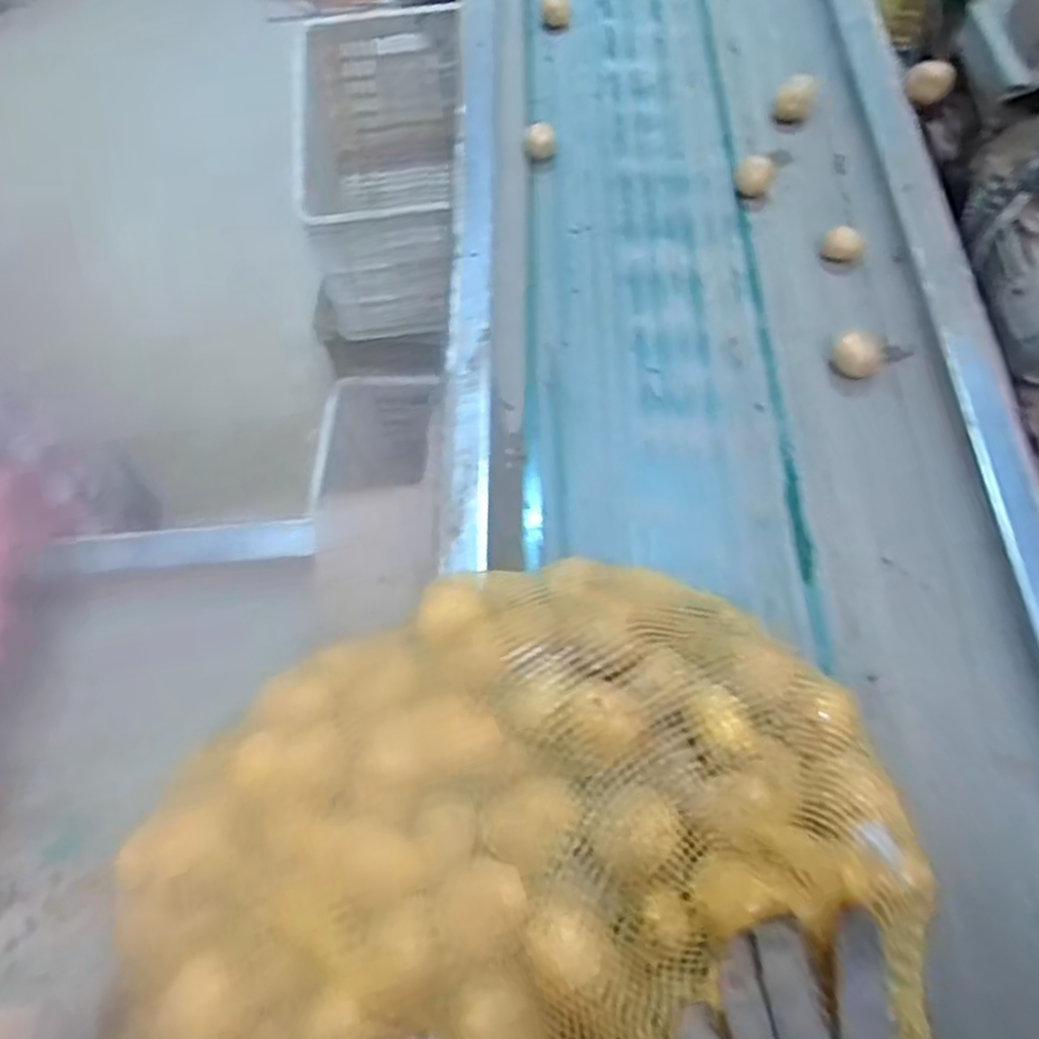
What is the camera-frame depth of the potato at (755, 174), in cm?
87.3
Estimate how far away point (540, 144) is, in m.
0.903
